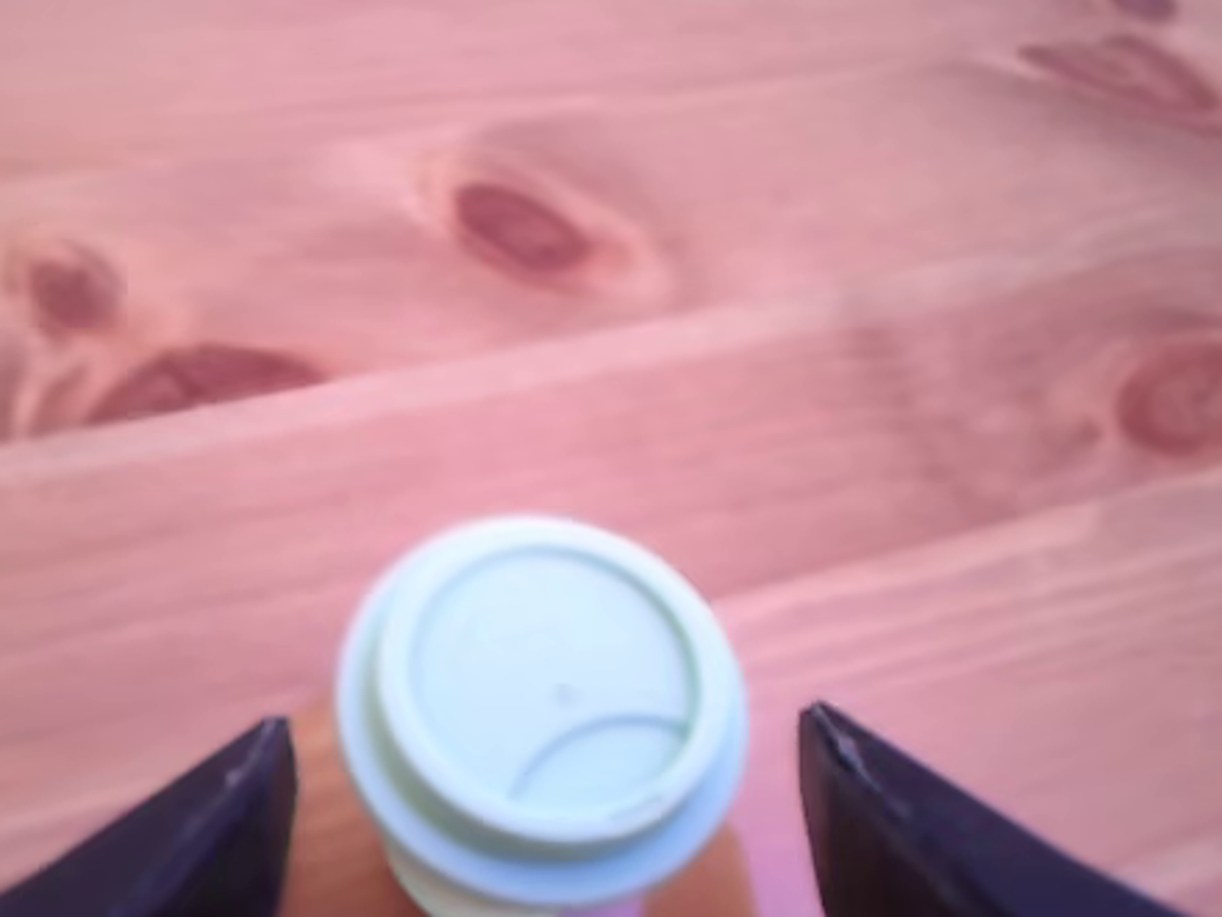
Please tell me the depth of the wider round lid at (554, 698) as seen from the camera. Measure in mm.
106 millimeters

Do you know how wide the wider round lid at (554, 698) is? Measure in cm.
3.0 centimeters

